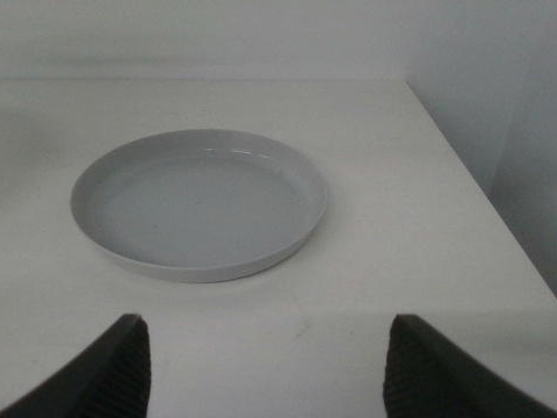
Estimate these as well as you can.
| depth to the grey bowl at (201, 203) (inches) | 16 |
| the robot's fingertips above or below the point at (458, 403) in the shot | above |
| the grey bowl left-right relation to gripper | left |
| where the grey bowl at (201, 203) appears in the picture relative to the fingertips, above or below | above |
